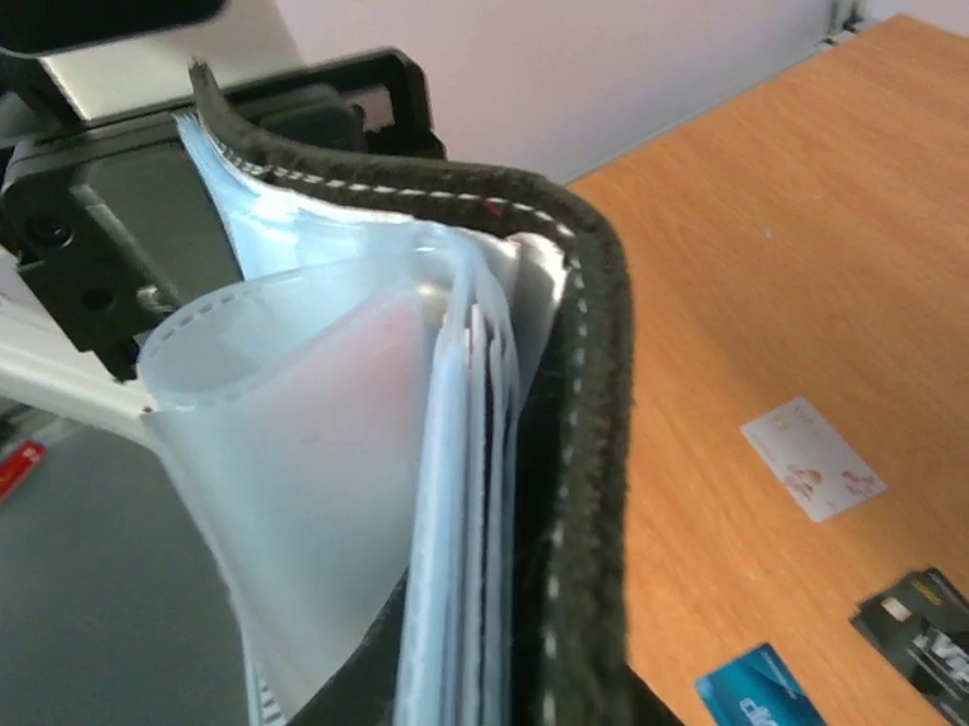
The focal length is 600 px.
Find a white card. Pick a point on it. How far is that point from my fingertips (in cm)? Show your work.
Where the fingertips would meet: pixel (484, 569), depth ≈ 9.5 cm
White card: pixel (813, 457), depth ≈ 41.9 cm
Ahead = object depth - fingertip depth = 41.9 - 9.5 = 32.4 cm
Right of the fingertips ≈ 23.6 cm
Down from the fingertips ≈ 3.6 cm
Distance = √(ahead² + right² + down²) = √(32.4² + 23.6² + 3.6²) = 40.2 cm
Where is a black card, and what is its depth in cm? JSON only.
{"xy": [924, 623], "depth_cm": 34.4}
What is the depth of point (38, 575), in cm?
59.9
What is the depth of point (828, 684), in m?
0.342
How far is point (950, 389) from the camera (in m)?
0.415
